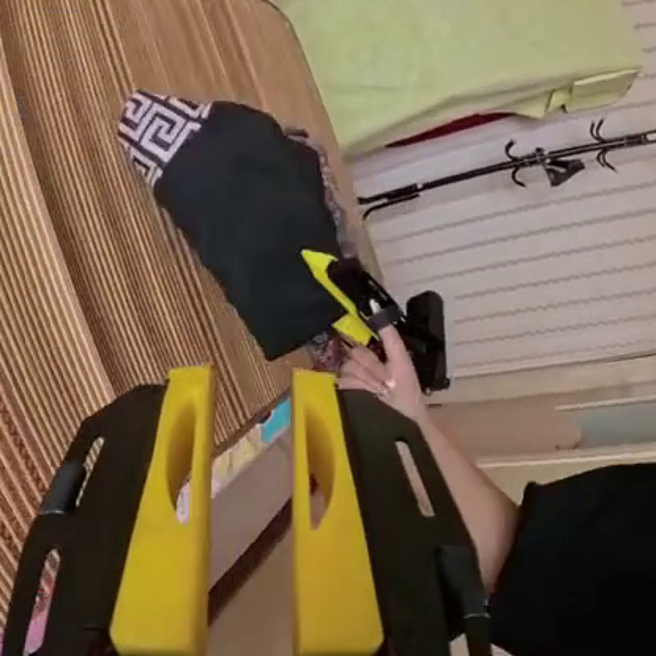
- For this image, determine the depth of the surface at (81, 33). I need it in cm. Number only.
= 42.1
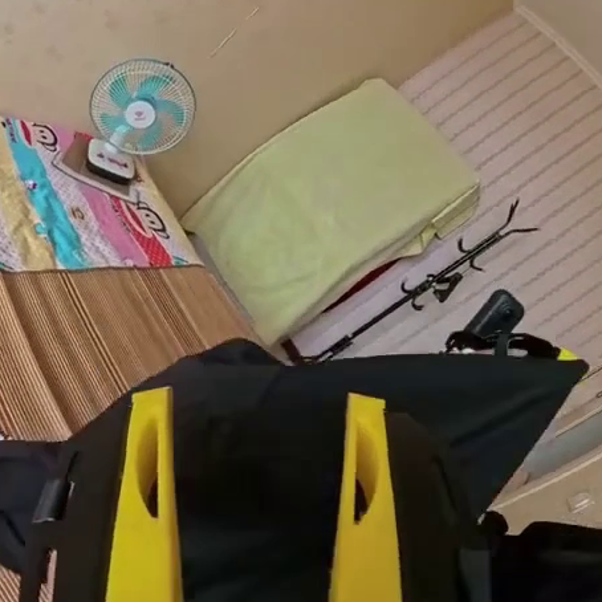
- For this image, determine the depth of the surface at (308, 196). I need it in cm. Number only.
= 216.5
